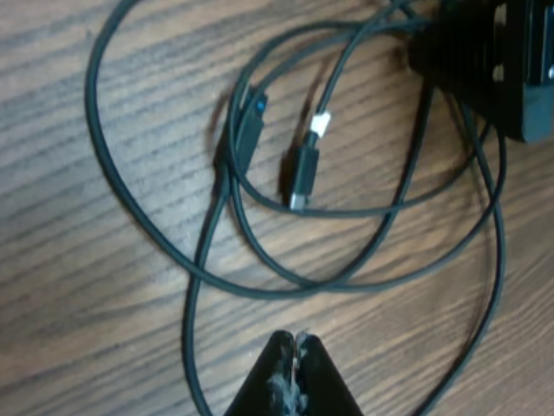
The spot at pixel (237,92) appears at a camera distance of 7.5 in.
The image puts the spot at pixel (75,141) at a depth of 6.8 in.
The range from the camera to the spot at pixel (45,408) is 6.4 in.
The estimated distance from the spot at pixel (237,92) to the spot at pixel (160,304) is 3.7 in.
The estimated depth of the spot at pixel (160,304) from the camera is 7.0 in.
The estimated distance from the spot at pixel (47,370) to the spot at pixel (45,408) is 0.5 in.
Between the spot at pixel (47,370) and the spot at pixel (398,125), the more distant from the lens is the spot at pixel (398,125).
As the crow flies, the spot at pixel (81,149) to the spot at pixel (398,125) is 5.8 in.
